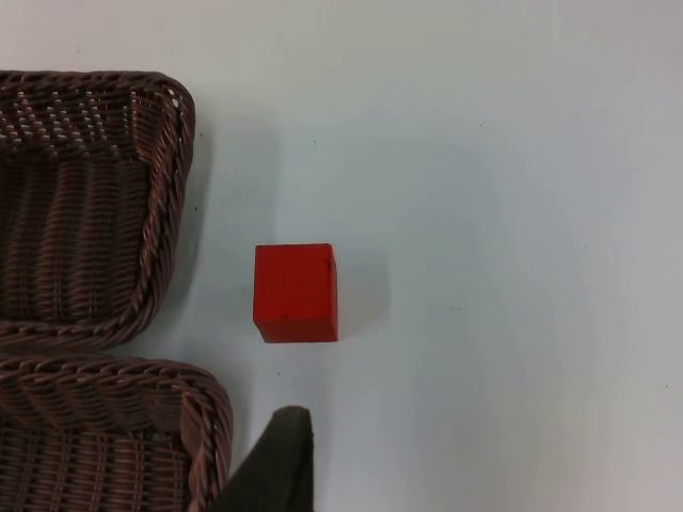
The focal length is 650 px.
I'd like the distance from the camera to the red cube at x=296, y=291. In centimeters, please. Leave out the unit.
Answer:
39.1
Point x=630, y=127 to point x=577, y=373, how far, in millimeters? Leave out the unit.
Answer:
196
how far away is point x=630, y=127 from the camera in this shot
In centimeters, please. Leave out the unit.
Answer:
48.3
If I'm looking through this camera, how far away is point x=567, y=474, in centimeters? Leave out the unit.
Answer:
38.7
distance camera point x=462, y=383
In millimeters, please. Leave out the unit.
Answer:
412
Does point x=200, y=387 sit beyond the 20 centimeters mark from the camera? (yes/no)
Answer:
yes
